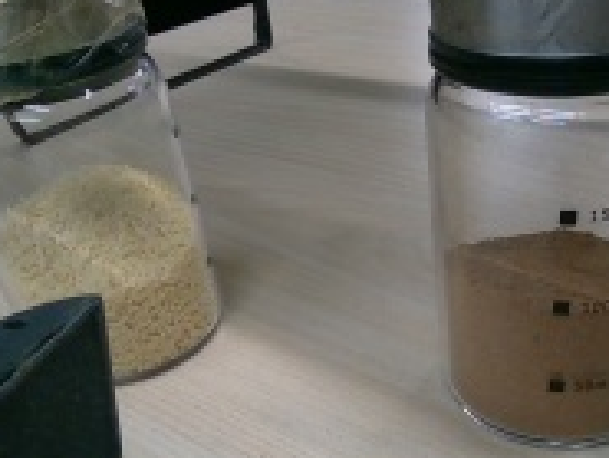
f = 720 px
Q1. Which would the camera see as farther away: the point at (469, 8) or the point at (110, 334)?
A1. point at (110, 334)

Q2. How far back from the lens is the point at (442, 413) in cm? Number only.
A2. 18.2

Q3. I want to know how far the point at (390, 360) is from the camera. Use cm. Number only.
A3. 20.4

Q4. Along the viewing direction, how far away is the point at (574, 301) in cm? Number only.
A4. 14.3

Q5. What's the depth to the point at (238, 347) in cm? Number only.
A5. 22.1

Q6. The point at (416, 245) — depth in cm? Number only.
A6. 25.8

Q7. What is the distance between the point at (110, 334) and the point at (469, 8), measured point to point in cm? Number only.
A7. 13.2

